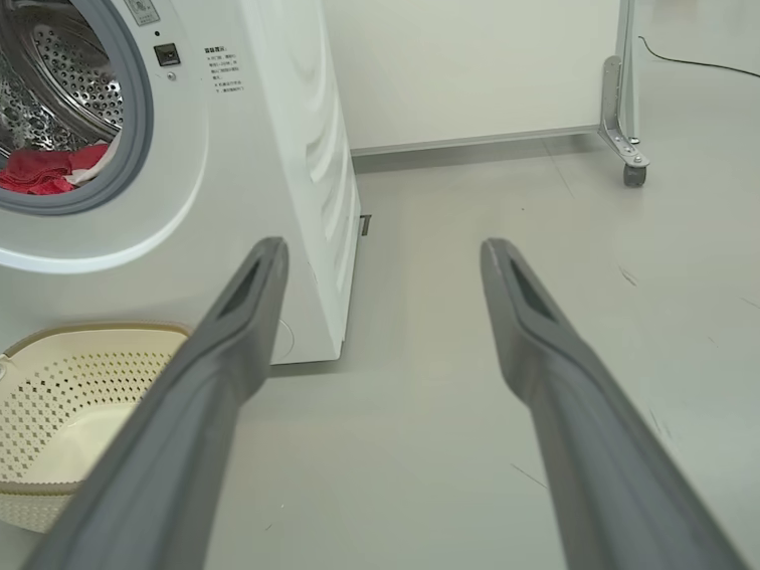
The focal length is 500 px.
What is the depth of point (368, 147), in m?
1.144
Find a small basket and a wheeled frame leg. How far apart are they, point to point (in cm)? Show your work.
Small basket: at (14, 452), depth ≈ 59.8 cm
Wheeled frame leg: at (634, 161), depth ≈ 99.2 cm
Difference across the image ≈ 105.2 cm
Depth difference = 99.2 − 59.8 = 39.4 cm
Total distance = √(difference across the image² + depth difference²) = √(105.2² + 39.4²) = 112.3 cm
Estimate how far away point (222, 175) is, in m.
0.538
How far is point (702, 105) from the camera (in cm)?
129.1
